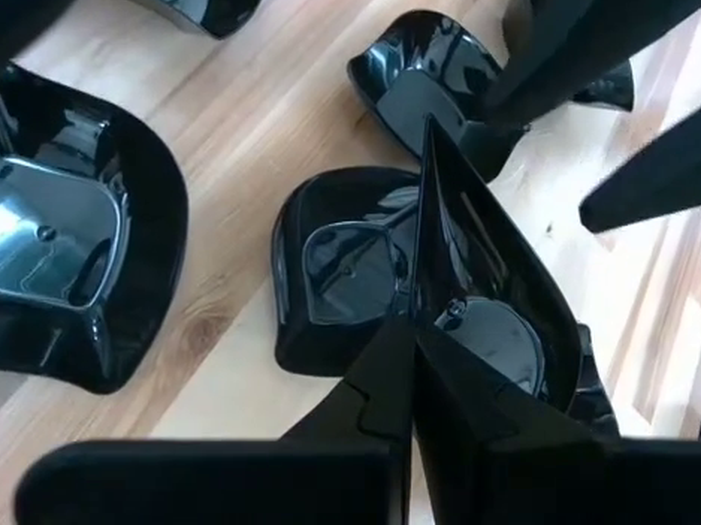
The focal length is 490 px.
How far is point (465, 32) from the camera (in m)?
0.249
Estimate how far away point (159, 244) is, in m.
0.174
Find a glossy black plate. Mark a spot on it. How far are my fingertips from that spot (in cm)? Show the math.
Where the fingertips would meet: pixel (412, 345), depth ≈ 11.0 cm
Glossy black plate: pixel (38, 204), depth ≈ 16.2 cm
Ahead = object depth − fingertip depth = 16.2 − 11.0 = 5.2 cm
Right of the fingertips ≈ -12.1 cm
Down from the fingertips ≈ -3.8 cm
Straight-line distance = √(ahead² + right² + down²) = √(5.2² + (-12.1)² + (-3.8)²) = 13.7 cm
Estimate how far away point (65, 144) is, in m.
0.167
